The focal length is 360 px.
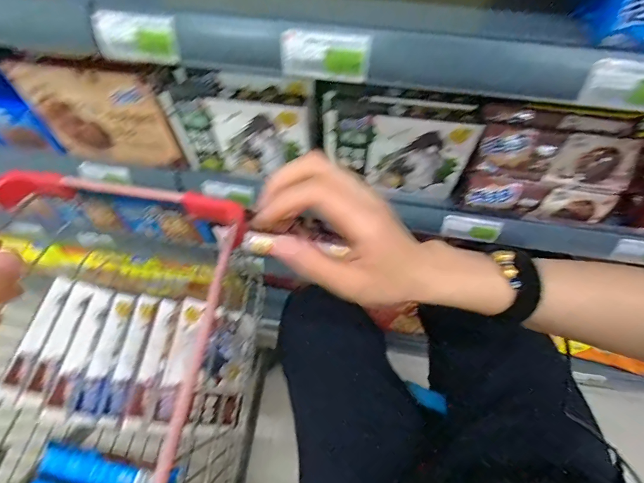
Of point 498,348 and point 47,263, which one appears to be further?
point 47,263

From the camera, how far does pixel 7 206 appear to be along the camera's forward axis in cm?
49.1

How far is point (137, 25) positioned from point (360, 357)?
0.54 m

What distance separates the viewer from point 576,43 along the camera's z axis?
30.8cm

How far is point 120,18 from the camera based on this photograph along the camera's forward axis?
35.5 cm

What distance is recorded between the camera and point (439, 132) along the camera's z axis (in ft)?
1.42

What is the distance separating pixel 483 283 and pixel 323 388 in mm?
396

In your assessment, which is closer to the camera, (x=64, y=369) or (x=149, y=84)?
(x=149, y=84)

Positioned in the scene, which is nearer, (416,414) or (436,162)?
(436,162)

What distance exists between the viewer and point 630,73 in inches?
12.41

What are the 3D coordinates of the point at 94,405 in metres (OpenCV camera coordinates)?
(-0.321, 0.231, 0.502)

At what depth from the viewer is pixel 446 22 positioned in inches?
13.93

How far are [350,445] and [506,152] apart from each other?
0.47m

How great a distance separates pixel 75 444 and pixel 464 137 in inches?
28.16

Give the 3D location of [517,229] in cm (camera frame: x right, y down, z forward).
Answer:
(28.7, -1.7, 52.3)

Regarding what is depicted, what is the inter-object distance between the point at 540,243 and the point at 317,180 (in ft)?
1.50

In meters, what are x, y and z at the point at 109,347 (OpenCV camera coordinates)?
(-0.318, 0.158, 0.533)

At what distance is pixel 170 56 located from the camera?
36.1 centimetres

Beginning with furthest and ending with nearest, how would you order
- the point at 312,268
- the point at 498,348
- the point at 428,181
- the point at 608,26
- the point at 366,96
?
the point at 498,348
the point at 428,181
the point at 366,96
the point at 608,26
the point at 312,268

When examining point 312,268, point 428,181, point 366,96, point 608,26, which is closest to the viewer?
point 312,268

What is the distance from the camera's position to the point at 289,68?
353mm

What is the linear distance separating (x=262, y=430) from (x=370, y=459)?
0.46 meters

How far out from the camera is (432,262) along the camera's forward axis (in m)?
0.27
